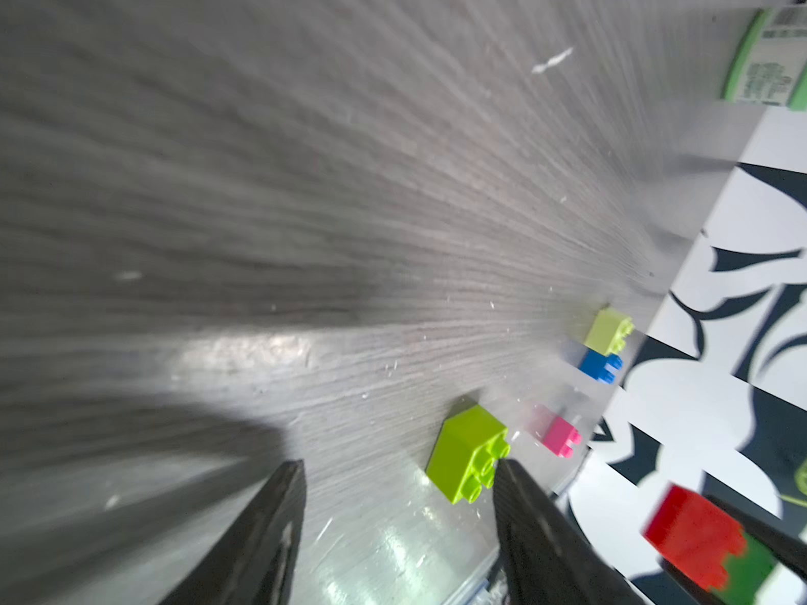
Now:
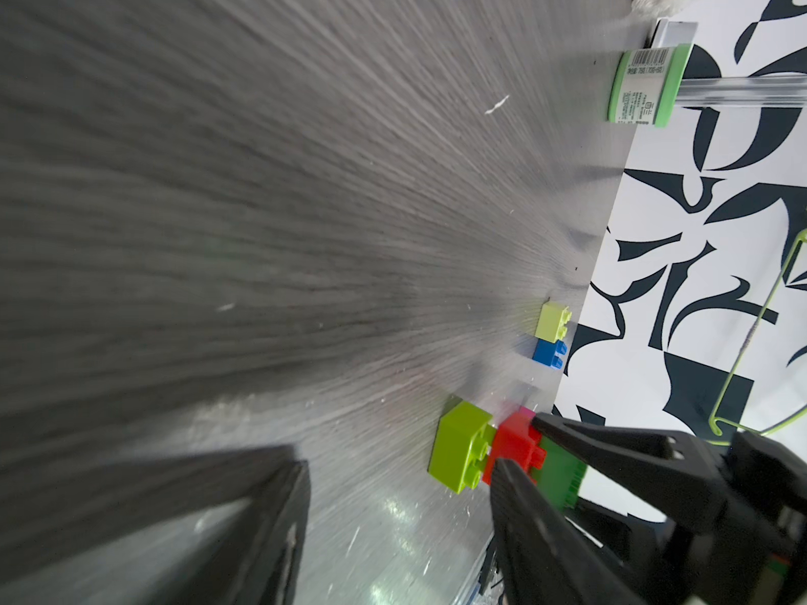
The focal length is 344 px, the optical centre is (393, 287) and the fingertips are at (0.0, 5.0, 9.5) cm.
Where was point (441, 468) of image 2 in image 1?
[438, 473]
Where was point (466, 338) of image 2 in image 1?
[486, 339]
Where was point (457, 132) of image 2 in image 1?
[486, 91]
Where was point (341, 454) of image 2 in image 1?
[306, 446]
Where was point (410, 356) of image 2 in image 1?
[404, 352]
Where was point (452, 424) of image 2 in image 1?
[457, 430]
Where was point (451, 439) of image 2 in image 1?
[452, 446]
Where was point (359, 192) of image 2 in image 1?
[330, 154]
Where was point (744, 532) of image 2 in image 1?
out of view
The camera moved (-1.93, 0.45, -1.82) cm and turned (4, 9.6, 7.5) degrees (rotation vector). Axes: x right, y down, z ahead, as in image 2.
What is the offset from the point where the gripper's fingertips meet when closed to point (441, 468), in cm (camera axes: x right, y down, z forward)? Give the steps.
In image 1: (438, 473)
Lens distortion: small
With the camera's turn undone = (438, 473) rotated by (-4, -9.6, -7.5) degrees = (407, 498)
Parallax in x = 407 - 441 = -34 px
Pixels from centre = 407 - 393 = 14 px
Depth = (focal length · move right - pixels from centre · move ahead) / parallax = (344 · (-1.93) - 14 · (-1.82)) / (-34) = (-663.92 - (-25.48)) / (-34) = -638.44 / (-34) = 18.8 cm
Right of the camera ≈ 2.7 cm
Down from the camera ≈ 9.3 cm
Offset = (right, down, depth) - fingertips = (2.7, 9.3, 18.8) - (0.0, 5.0, 9.5) = (2.7, 4.3, 9.3) cm
Would closing now pinch that exact spot? no
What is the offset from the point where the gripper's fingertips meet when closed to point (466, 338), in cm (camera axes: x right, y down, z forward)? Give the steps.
In image 1: (486, 339)
Lens distortion: small
With the camera's turn undone = (486, 339) rotated by (-4, -9.6, -7.5) degrees = (434, 353)
Parallax in x = 434 - 466 = -32 px
Pixels from centre = 434 - 393 = 41 px
Depth = (focal length · move right - pixels from centre · move ahead) / parallax = (344 · (-1.93) - 41 · (-1.82)) / (-32) = (-663.92 - (-74.62)) / (-32) = -589.3 / (-32) = 18.4 cm
Right of the camera ≈ 4.0 cm
Down from the camera ≈ 2.6 cm
Offset = (right, down, depth) - fingertips = (4.0, 2.6, 18.4) - (0.0, 5.0, 9.5) = (4.0, -2.4, 8.9) cm
Would closing now pinch that exact spot? no
